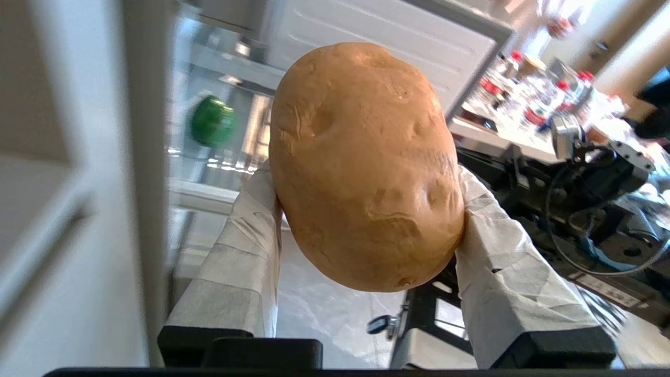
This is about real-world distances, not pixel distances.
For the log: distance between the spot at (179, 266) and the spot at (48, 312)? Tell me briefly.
approx 32.5 centimeters
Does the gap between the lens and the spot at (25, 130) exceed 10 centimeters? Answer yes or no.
Yes.
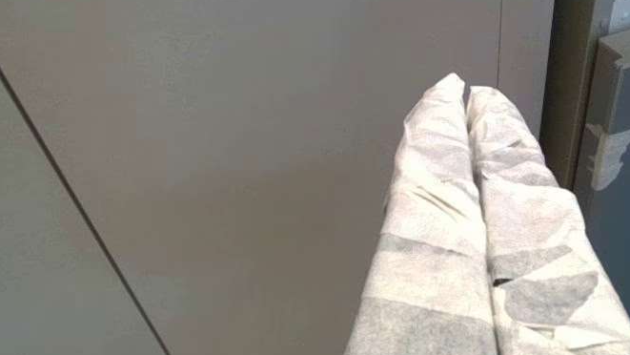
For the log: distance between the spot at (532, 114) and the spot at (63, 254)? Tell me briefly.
approx 54.4 centimeters
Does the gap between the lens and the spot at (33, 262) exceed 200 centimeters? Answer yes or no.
No.
